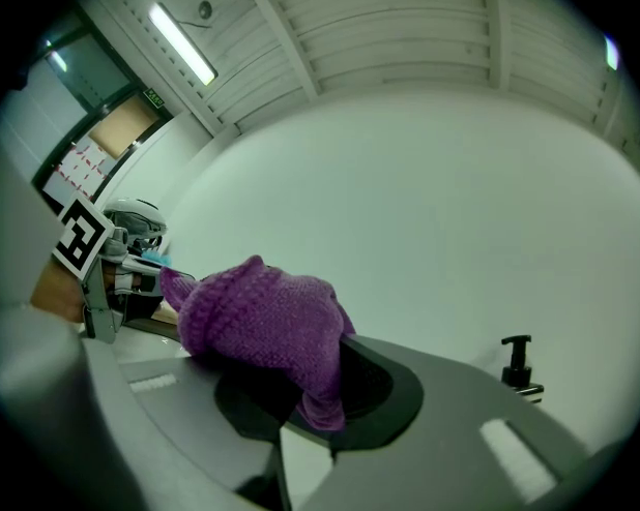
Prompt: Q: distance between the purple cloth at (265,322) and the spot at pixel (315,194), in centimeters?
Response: The 3D distance between the purple cloth at (265,322) and the spot at pixel (315,194) comes to 42.4 cm.

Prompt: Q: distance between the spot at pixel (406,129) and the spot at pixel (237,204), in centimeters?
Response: The 3D distance between the spot at pixel (406,129) and the spot at pixel (237,204) comes to 75.0 cm.

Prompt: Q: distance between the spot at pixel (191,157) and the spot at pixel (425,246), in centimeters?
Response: The 3D distance between the spot at pixel (191,157) and the spot at pixel (425,246) comes to 283.5 cm.

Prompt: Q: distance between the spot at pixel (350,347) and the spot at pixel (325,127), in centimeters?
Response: The 3D distance between the spot at pixel (350,347) and the spot at pixel (325,127) comes to 94.8 cm.

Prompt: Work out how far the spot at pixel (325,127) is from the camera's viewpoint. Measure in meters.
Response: From where the picture was taken, the spot at pixel (325,127) is about 0.688 m away.

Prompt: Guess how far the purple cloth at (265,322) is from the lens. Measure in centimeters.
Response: The camera sees the purple cloth at (265,322) at a depth of 7.0 cm.

